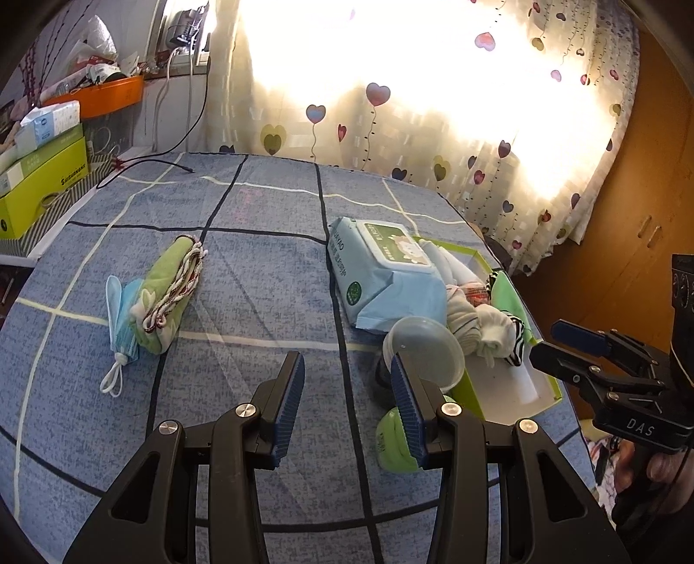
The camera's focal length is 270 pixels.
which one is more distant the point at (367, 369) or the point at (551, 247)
point at (551, 247)

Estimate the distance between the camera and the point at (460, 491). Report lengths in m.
0.045

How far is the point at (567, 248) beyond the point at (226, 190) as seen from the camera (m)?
0.385

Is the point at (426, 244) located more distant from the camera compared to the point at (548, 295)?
No

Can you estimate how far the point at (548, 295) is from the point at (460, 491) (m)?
1.157

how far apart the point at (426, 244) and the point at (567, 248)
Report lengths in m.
0.907

